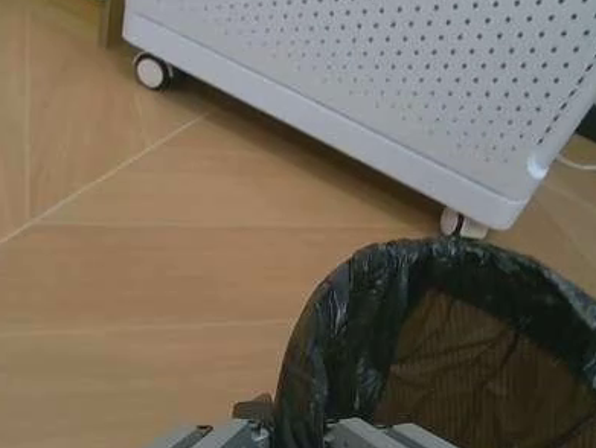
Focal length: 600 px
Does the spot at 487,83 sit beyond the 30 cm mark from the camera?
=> yes
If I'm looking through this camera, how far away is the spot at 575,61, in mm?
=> ~597 mm
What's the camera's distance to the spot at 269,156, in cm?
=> ~79.3 cm
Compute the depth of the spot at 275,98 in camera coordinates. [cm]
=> ~75.7 cm
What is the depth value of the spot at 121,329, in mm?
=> ~534 mm
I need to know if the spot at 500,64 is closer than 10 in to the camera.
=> no
